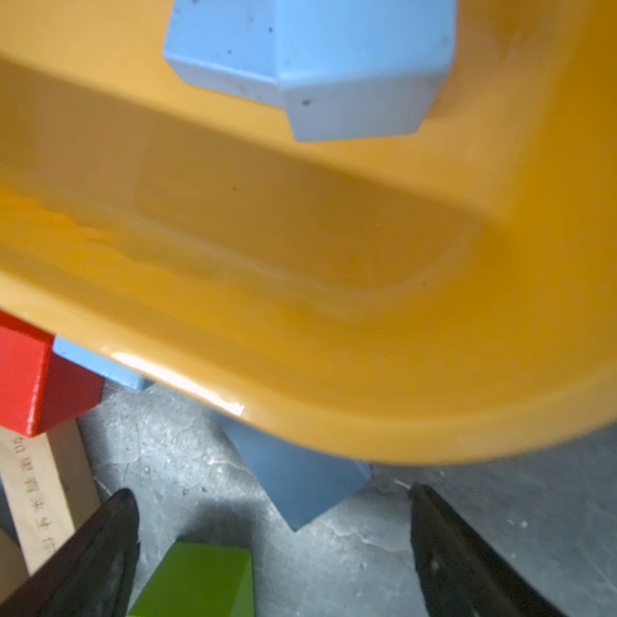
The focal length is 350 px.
Judging by the wrist camera, the tool tip reaches alignment with the green block @ (199, 583) by moving down.
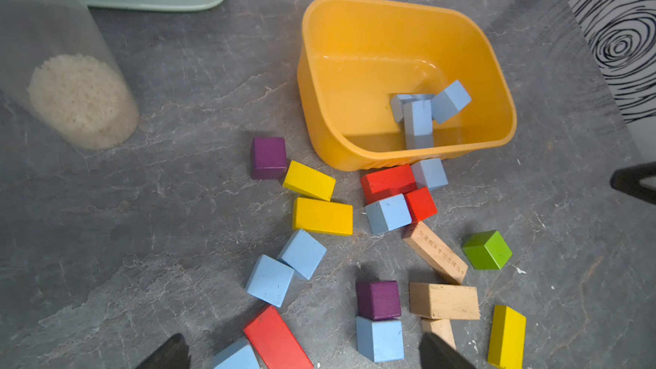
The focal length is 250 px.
Judging by the wrist camera, the tool tip reaches alignment with the blue block @ (381, 345) by moving down.
